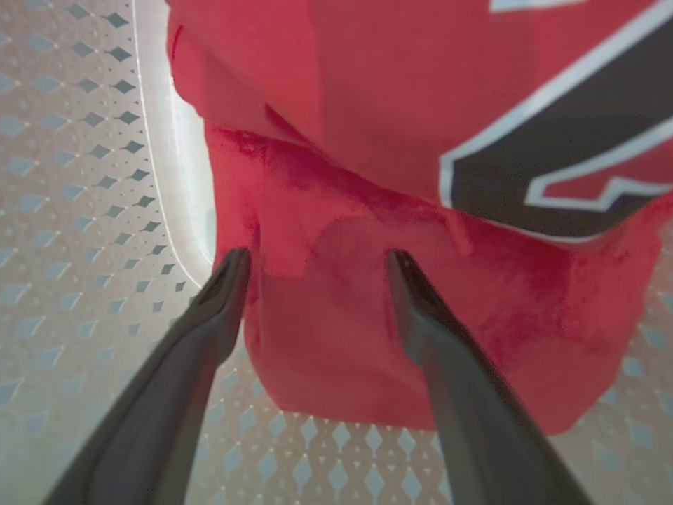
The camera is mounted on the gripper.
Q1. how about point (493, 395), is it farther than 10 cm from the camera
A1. No.

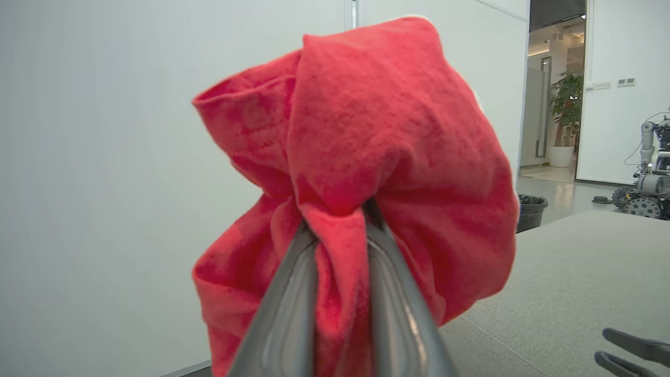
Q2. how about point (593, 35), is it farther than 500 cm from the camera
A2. No.

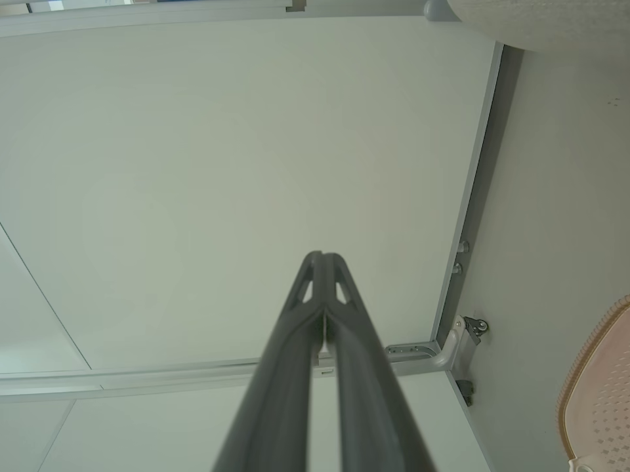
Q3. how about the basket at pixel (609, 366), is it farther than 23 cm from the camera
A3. Yes.

